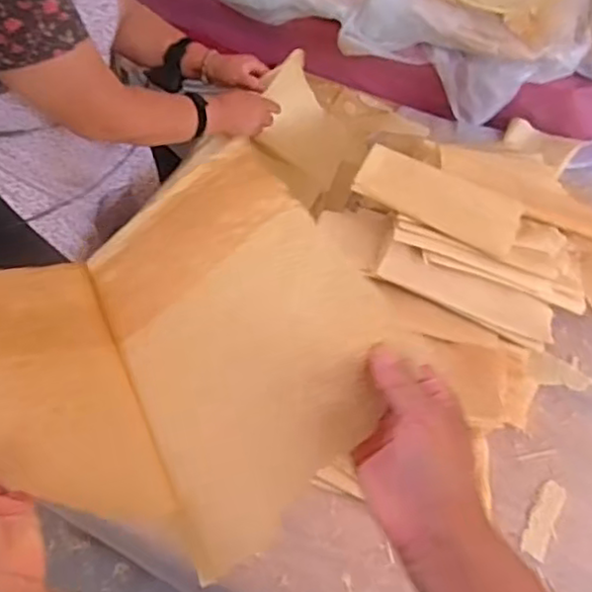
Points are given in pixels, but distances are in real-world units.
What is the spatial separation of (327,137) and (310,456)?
977 millimetres

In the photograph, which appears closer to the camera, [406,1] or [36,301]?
[36,301]

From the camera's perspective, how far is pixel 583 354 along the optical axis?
1134 millimetres

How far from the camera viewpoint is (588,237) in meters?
1.175

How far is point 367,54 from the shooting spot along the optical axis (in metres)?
1.355

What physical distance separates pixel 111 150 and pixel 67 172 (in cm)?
10.2

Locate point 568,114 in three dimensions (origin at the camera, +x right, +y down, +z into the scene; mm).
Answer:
(541, -368, 1390)

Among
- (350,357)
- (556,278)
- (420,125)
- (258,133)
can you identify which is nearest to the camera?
(350,357)

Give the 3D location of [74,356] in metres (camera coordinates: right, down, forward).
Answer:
(-0.145, 0.039, 0.426)

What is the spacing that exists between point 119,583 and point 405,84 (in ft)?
3.794

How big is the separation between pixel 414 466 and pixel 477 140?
3.769ft

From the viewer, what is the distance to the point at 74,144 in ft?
3.663

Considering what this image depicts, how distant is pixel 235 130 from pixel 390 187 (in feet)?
1.047

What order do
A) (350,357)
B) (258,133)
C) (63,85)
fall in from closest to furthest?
(350,357) < (63,85) < (258,133)

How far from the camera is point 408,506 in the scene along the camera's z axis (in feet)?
1.381

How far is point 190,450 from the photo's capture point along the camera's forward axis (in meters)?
0.460

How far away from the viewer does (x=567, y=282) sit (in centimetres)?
107.9

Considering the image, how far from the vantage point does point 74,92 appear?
37.35 inches

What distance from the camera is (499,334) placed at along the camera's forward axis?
1.006 metres

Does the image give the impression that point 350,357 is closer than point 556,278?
Yes

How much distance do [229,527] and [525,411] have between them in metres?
0.694

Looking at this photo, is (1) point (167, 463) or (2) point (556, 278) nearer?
(1) point (167, 463)

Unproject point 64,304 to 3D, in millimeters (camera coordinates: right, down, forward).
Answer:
(-150, 6, 419)
